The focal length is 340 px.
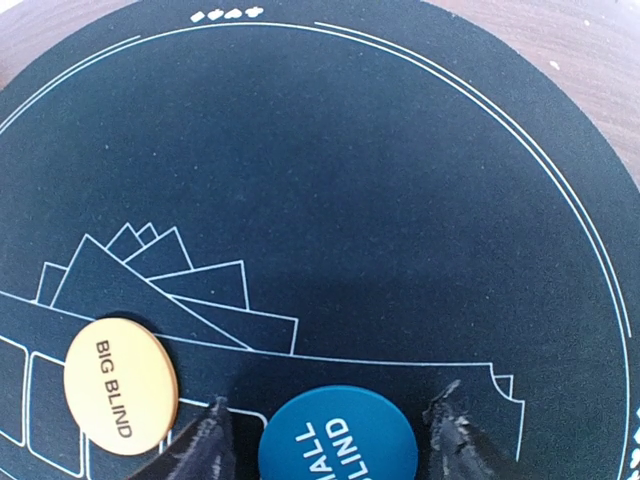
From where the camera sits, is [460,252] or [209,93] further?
[209,93]

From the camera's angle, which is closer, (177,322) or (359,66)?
(177,322)

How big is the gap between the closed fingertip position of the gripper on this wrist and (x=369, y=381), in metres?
0.017

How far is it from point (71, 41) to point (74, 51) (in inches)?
0.69

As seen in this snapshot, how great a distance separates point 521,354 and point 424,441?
4.4cm

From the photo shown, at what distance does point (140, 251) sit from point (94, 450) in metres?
0.079

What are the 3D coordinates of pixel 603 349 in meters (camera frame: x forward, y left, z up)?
(0.096, -0.108, -0.043)

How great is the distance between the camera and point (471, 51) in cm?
13.8

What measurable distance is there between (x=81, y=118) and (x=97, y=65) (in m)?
0.040

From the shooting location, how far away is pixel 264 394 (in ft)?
0.316

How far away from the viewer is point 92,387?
0.302ft

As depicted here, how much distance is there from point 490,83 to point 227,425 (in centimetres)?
17.0

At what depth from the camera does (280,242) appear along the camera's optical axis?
0.111 m

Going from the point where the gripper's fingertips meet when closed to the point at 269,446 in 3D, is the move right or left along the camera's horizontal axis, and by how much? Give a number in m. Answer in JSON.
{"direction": "left", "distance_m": 0.018}

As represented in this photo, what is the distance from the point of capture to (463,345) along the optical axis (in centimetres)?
10.0

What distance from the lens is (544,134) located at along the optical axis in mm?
124

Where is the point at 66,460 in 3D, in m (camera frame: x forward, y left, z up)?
(0.085, 0.101, -0.087)

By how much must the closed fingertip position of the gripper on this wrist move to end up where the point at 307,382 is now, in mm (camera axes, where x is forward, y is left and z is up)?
(5, 7, 10)

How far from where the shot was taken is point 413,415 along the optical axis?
0.093 meters

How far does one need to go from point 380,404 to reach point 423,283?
41 mm

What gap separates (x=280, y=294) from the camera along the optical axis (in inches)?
4.17

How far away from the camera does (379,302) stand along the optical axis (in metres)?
0.105

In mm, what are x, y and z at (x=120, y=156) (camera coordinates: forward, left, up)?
(124, 87, 34)

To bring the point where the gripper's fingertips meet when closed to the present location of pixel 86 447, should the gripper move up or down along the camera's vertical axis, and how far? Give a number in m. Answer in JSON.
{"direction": "down", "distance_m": 0.024}

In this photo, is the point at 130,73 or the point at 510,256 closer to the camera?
the point at 510,256
